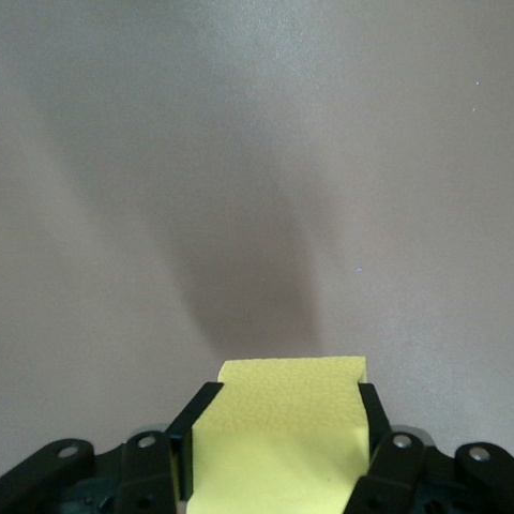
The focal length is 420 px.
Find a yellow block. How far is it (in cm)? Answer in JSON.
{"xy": [283, 447], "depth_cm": 12.8}
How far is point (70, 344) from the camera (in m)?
0.259
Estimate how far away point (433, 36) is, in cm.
23.6
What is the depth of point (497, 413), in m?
0.266
